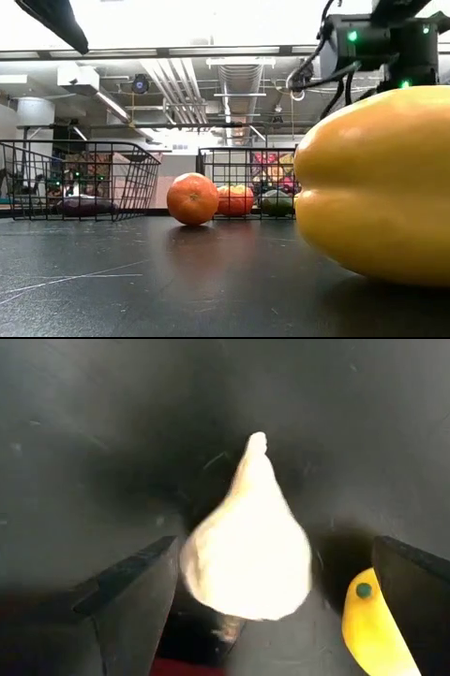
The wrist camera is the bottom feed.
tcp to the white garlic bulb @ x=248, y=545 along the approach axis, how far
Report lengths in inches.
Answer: 0.5 inches
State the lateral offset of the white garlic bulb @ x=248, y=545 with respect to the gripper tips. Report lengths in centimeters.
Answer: Left 1.2 centimeters
